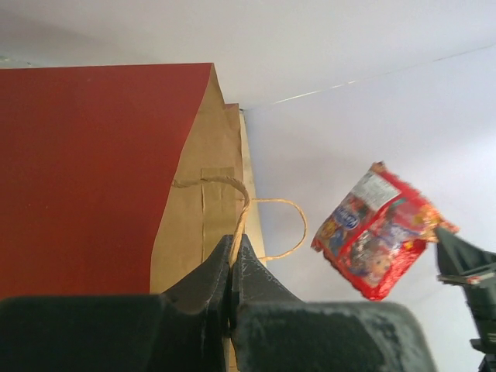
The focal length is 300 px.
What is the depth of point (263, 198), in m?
0.971
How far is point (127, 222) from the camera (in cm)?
17.1
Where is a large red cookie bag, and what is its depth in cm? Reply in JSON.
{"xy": [380, 229], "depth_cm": 50.3}
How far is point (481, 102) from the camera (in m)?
0.702
